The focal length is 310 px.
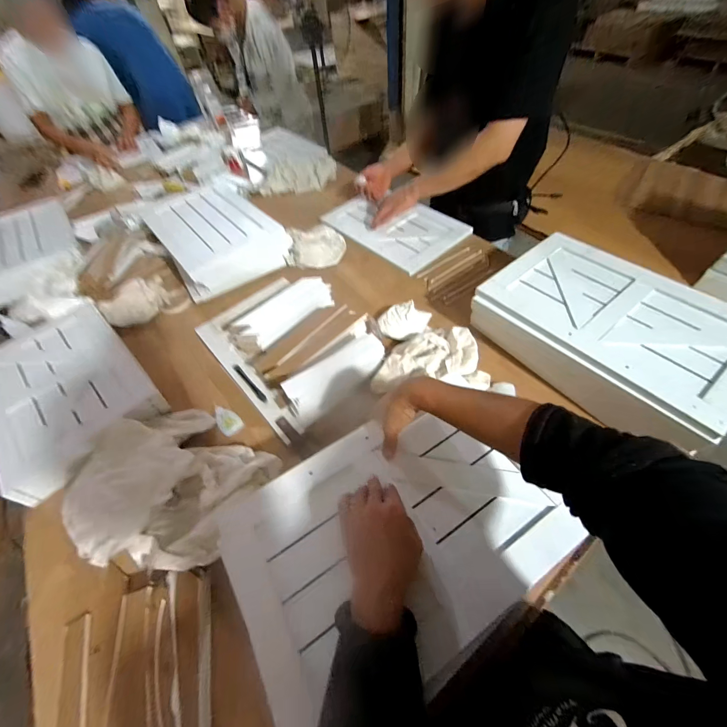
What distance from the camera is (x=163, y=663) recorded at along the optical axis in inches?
15.44

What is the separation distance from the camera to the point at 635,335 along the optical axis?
0.541 meters

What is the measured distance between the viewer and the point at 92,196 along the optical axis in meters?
1.342

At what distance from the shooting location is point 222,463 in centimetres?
57.2

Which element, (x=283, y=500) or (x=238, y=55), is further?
(x=238, y=55)

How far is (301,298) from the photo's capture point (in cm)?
74.8

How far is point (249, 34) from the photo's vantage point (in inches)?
60.93

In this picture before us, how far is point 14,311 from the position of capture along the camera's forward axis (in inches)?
34.59

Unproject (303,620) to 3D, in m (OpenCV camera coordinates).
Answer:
(-0.067, 0.286, 0.346)

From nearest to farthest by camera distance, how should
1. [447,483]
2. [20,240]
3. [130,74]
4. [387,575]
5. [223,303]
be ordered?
[387,575] → [447,483] → [223,303] → [20,240] → [130,74]

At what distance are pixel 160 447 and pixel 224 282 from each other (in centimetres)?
46.6

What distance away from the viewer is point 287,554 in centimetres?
38.7

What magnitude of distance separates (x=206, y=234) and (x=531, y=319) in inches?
33.04

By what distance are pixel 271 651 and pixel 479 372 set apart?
0.551 metres

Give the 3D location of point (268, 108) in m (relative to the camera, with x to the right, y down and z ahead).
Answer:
(-0.546, -1.464, 1.779)

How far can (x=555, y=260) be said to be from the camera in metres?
0.664

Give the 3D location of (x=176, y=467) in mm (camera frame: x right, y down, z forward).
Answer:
(-324, 181, 539)

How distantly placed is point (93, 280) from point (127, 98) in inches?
53.03

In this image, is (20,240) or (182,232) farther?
(20,240)

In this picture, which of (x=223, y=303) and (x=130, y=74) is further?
(x=130, y=74)

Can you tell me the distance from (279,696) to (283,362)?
18.40 inches

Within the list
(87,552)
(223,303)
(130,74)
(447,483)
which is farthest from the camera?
(130,74)

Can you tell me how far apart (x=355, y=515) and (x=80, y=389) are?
0.670 metres
